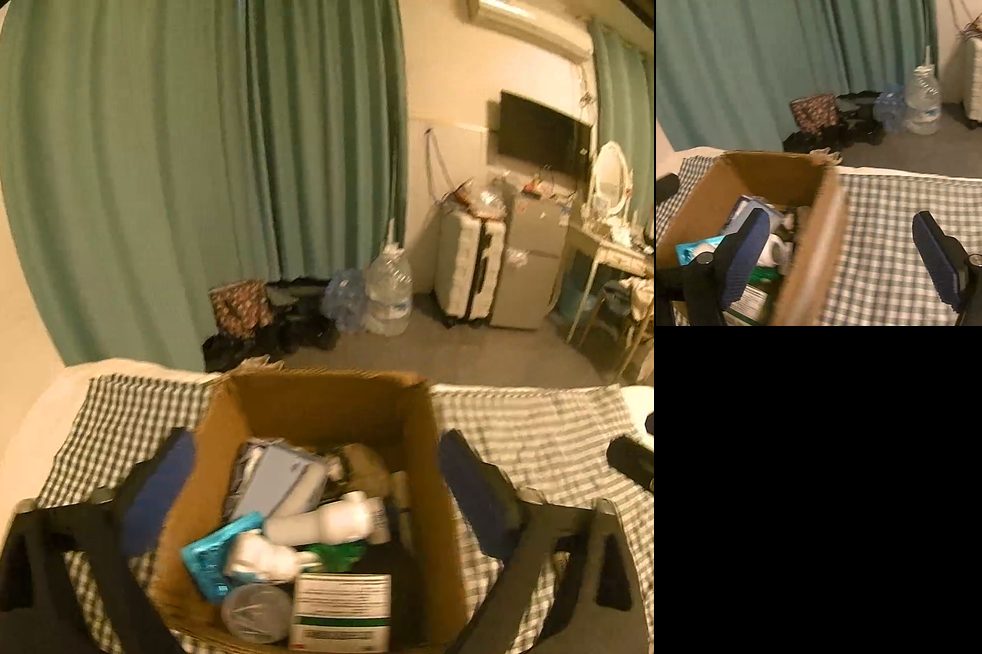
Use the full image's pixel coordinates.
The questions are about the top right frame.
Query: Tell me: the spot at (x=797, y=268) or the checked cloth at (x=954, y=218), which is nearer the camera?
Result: The spot at (x=797, y=268).
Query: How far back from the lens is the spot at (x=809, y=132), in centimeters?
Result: 156.2 centimeters.
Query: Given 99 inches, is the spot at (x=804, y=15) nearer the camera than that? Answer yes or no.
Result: Yes.
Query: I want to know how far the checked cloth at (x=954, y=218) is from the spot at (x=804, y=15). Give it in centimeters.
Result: 164.3 centimeters.
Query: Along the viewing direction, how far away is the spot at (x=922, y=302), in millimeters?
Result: 250 millimeters.
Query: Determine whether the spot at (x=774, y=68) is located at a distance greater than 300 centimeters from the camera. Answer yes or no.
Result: No.
